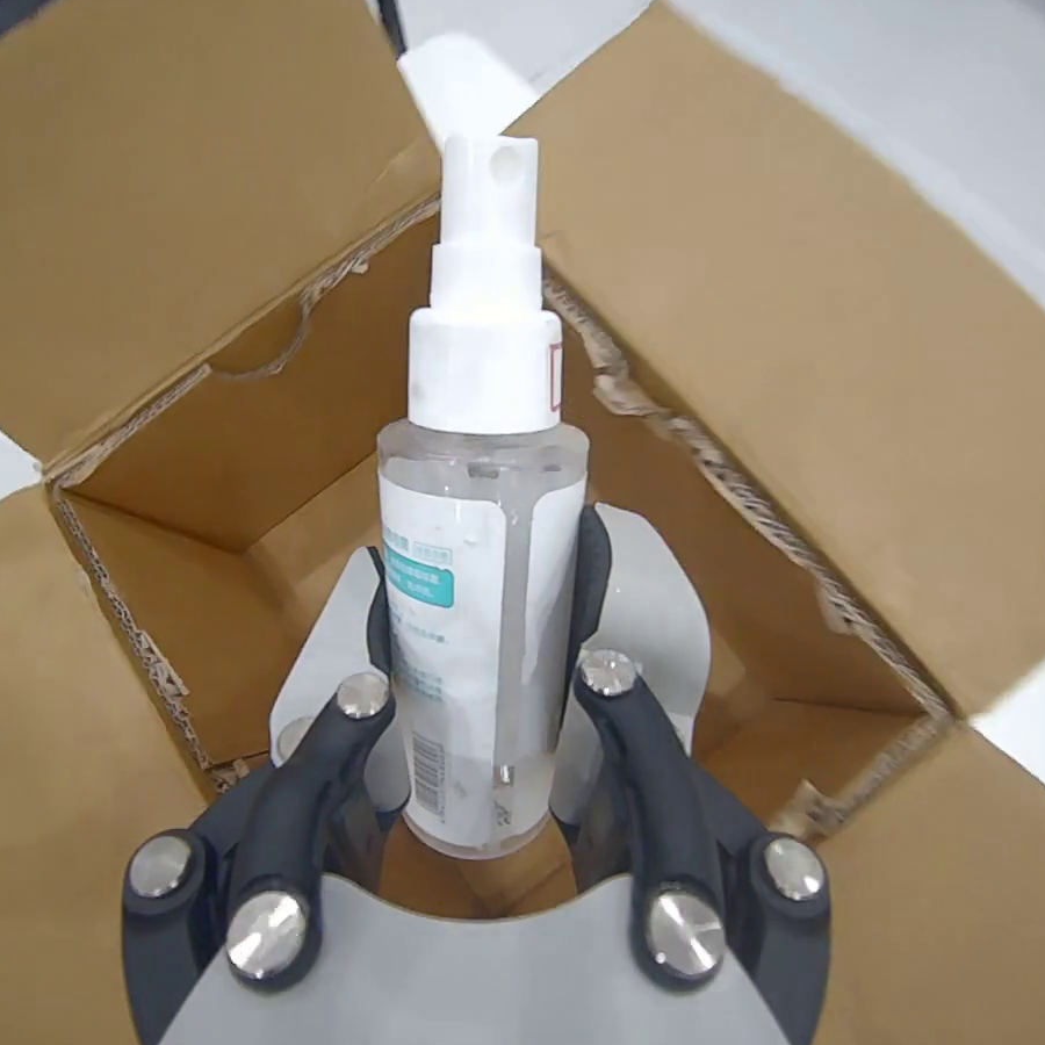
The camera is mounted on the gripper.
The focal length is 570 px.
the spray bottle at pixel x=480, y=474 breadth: 3.7 cm.
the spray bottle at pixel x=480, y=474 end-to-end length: 14.1 cm.
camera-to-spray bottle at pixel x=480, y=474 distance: 9.4 cm.
